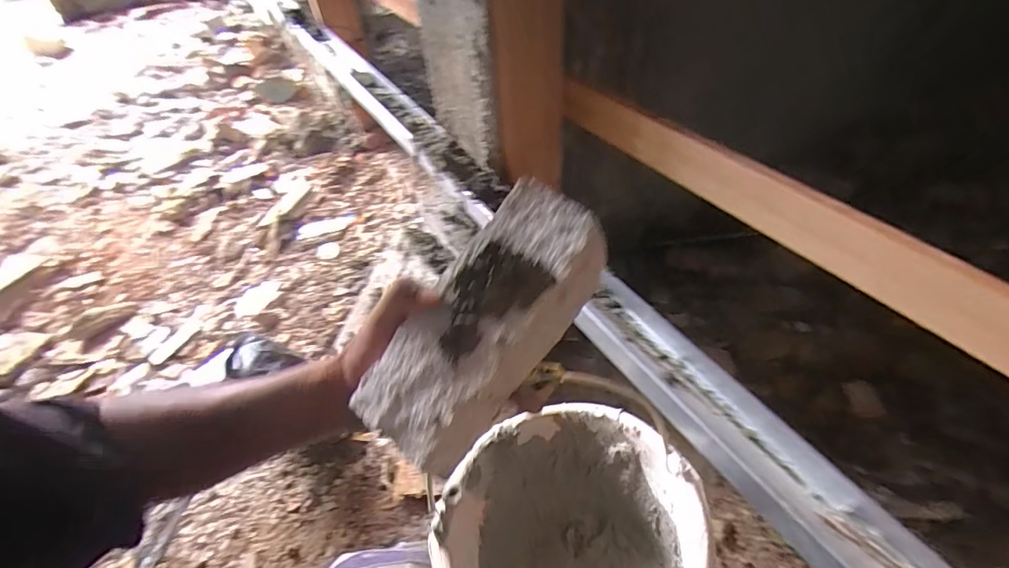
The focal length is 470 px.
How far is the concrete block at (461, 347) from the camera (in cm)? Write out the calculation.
Edge pixels: (582, 204), (397, 449)
Physical span ~ 20.9 cm
Span in pixels = sqrt((582 - 397)**2 + (449 - 204)**2) = 307 px
Distance = focal length * physical span / span in pixels = 470 * 20.9 / 307 = 32.0 cm
